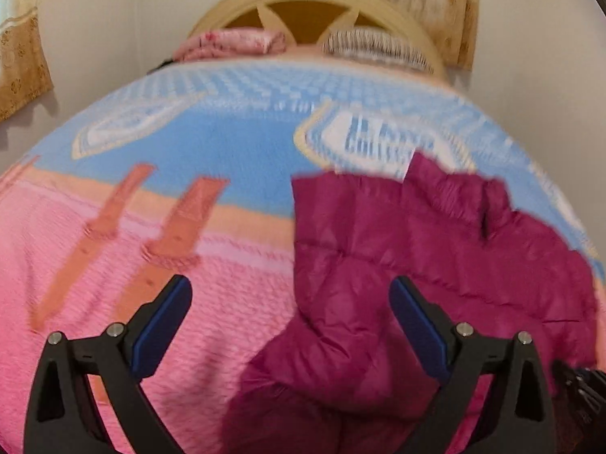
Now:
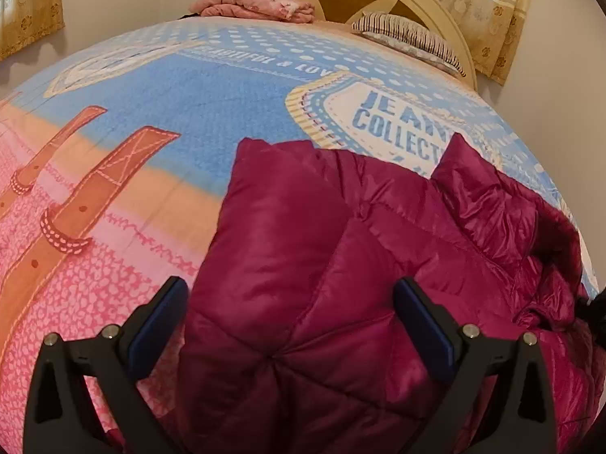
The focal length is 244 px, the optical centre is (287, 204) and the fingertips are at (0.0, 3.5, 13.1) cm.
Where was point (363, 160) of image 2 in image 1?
[358, 177]
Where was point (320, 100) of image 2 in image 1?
[318, 136]
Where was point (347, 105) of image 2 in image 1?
[338, 135]
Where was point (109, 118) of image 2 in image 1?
[164, 173]
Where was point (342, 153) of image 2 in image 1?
[347, 176]
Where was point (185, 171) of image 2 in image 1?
[246, 203]
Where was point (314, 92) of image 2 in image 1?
[312, 130]
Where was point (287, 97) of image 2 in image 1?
[294, 138]
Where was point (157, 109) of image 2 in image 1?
[200, 162]
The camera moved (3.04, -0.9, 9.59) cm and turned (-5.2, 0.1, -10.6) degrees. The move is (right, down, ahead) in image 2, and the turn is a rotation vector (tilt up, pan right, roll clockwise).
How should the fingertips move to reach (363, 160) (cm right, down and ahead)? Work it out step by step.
Same point in image 1: (358, 177)
Lens distortion: small
Corrected for the turn = (358, 177) rotated by (5.2, -0.1, 10.6) degrees = (364, 168)
Parallax in y = 168 - 160 = 8 px, too small to triangulate
Depth ≈ 14.3 cm
Right of the camera ≈ 4.7 cm
Down from the camera ≈ -2.7 cm
From the fingertips = (right, down, depth) - fingertips = (4.7, -2.7, 14.3) - (0.0, 3.5, 13.1) = (4.7, -6.2, 1.2) cm
If I closed now, would that point be between the fingertips? no
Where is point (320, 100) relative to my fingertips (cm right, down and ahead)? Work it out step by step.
Same point in image 1: (318, 136)
Lens distortion: too large to triangulate
Depth ≈ 26.8 cm
Right of the camera ≈ 3.9 cm
Down from the camera ≈ -12.3 cm
From the fingertips = (right, down, depth) - fingertips = (3.9, -12.3, 26.8) - (0.0, 3.5, 13.1) = (3.9, -15.8, 13.7) cm
If I closed now, would that point be between the fingertips? no
